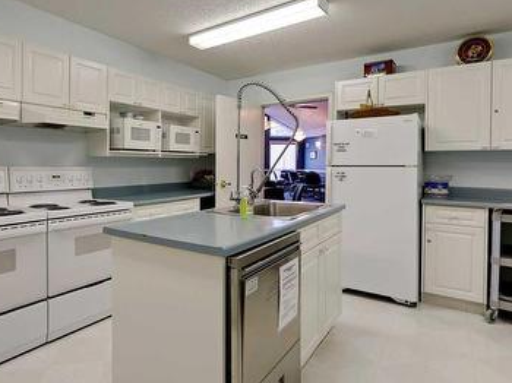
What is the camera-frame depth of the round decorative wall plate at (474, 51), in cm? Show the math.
Edges: (456, 50), (493, 50)
Real span across the view: about 33.2 cm
Span in the image = 493 - 456 = 37 px
Focal length: about 350 px
Distance = focal length * real span / span in the image = 350 * 33.2 / 37 = 314.1 cm
